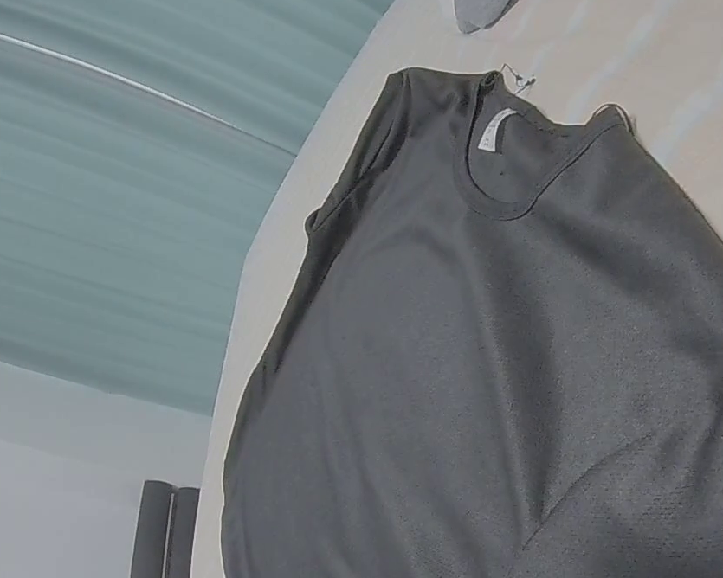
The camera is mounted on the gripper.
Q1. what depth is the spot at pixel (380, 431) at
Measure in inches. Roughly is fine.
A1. 11 inches

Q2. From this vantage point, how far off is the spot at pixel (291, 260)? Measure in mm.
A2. 775 millimetres

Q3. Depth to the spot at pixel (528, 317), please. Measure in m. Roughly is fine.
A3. 0.19 metres

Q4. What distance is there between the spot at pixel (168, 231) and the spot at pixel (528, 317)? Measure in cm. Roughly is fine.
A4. 199 centimetres

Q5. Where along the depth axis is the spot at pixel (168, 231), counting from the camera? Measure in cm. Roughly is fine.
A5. 195 centimetres

